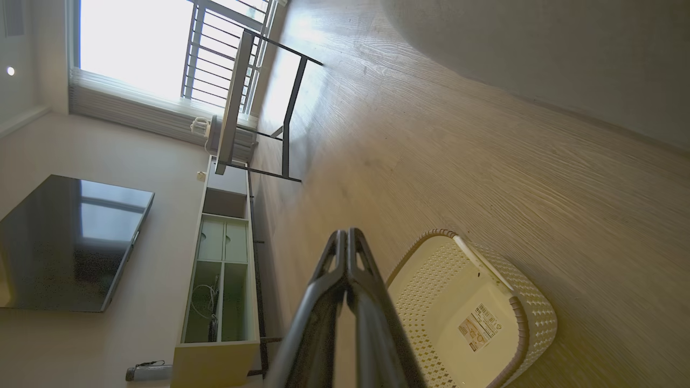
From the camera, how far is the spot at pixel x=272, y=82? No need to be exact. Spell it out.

Three hundred thirteen centimetres.

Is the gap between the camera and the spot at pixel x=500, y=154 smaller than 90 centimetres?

Yes.

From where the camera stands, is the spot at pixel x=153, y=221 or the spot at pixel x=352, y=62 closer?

The spot at pixel x=352, y=62.

